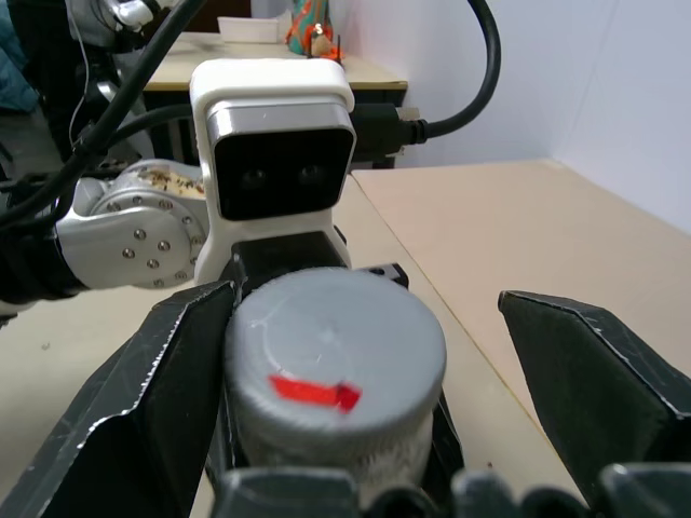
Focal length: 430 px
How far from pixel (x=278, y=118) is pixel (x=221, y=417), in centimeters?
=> roughly 7.6 centimeters
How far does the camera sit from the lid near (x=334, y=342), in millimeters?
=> Close to 84 millimeters.
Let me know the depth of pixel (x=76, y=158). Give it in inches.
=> It's about 5.9 inches away.
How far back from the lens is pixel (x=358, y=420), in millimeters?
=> It's roughly 71 millimeters from the lens.
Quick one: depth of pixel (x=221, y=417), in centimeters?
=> The camera is 9.4 centimeters from pixel (x=221, y=417).
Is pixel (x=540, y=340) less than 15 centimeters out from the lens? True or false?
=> True.
